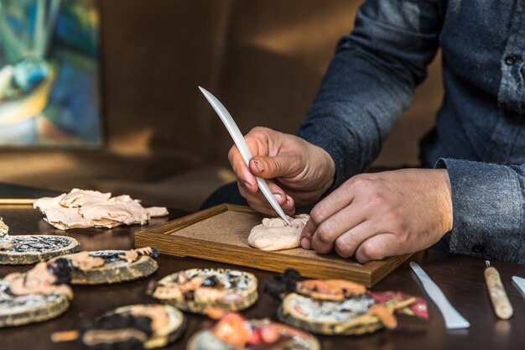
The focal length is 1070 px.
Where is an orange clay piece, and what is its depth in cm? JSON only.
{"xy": [330, 289], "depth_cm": 104.3}
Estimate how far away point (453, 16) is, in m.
1.65
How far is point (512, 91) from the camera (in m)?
1.51
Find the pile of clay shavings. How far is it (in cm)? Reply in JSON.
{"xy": [95, 210], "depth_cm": 133.9}
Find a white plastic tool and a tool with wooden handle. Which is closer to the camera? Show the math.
White plastic tool: at (242, 148), depth ≈ 131.6 cm
Tool with wooden handle: at (497, 293), depth ≈ 108.8 cm
Comparison: 108.8 < 131.6
Closer to the camera: tool with wooden handle
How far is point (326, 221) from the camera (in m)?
1.18
